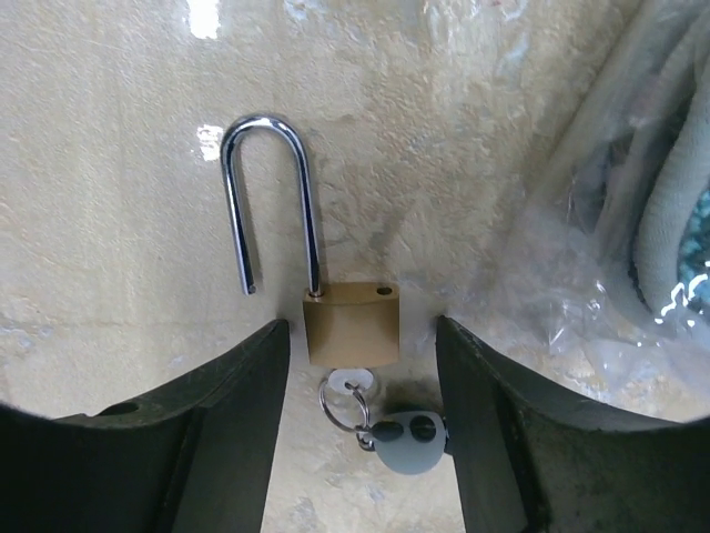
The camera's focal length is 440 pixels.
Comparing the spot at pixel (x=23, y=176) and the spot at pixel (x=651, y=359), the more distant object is the spot at pixel (x=651, y=359).
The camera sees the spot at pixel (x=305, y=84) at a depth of 10.8 cm.
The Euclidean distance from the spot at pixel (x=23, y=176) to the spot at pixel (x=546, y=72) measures 14.3 cm.
